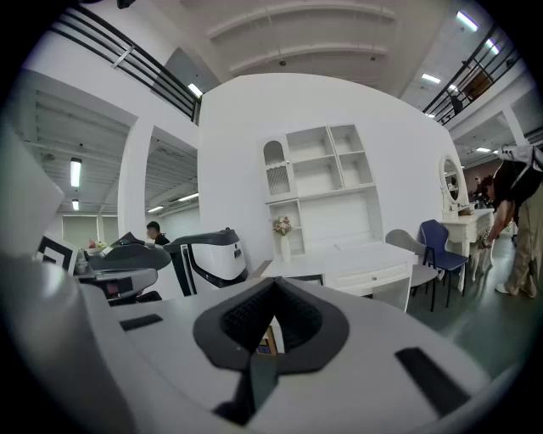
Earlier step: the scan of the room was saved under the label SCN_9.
(1) The desk at column 356, row 259 — depth (centimeters)? Roughly is fine. Just the number.
Solution: 74
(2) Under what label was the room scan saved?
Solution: The room scan was saved under the label SCN_9.
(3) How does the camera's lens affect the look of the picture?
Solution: The wide fisheye lens bends straight lines and leaves dark, rounded corners.
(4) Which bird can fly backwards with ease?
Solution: The hummingbird
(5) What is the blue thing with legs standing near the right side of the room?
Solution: A chair
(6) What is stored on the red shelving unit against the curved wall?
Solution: The shelving unit is white, not red.
